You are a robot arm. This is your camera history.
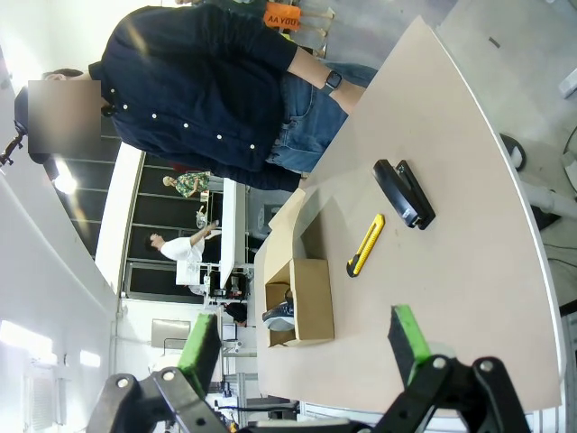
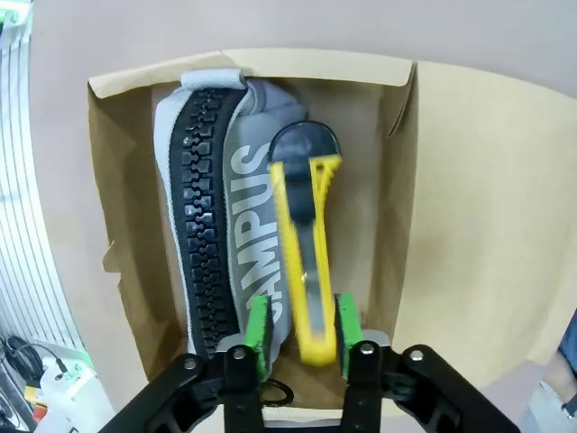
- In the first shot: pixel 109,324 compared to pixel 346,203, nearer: pixel 346,203
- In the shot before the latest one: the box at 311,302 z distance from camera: 68.2 cm
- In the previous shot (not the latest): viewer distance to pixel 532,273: 26.4 cm
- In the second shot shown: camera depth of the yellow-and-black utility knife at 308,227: 16.3 cm
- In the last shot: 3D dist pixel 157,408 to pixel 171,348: 21.7 cm
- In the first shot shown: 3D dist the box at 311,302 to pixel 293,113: 50.0 cm
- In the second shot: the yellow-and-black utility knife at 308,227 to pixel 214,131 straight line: 6.6 cm
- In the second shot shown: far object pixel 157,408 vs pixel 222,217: pixel 222,217
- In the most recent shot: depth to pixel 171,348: 27.3 cm
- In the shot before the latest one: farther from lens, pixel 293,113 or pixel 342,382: pixel 293,113
